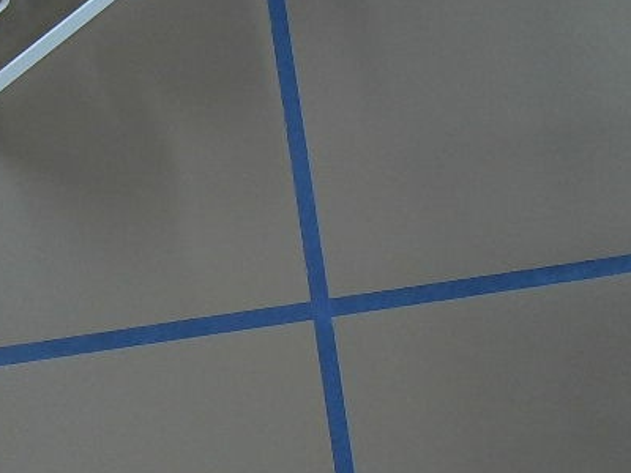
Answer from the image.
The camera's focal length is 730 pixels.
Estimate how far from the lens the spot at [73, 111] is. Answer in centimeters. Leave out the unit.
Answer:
41.5
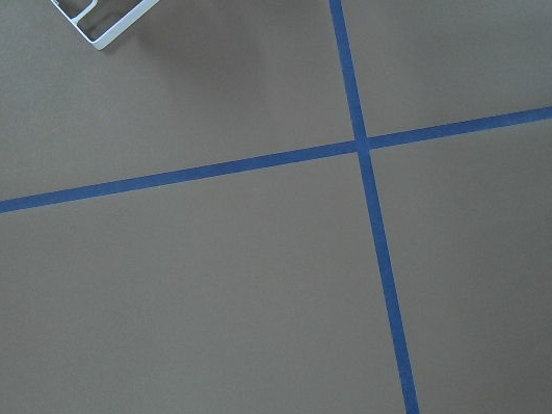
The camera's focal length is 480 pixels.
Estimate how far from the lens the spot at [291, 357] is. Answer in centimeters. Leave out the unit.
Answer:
39.0
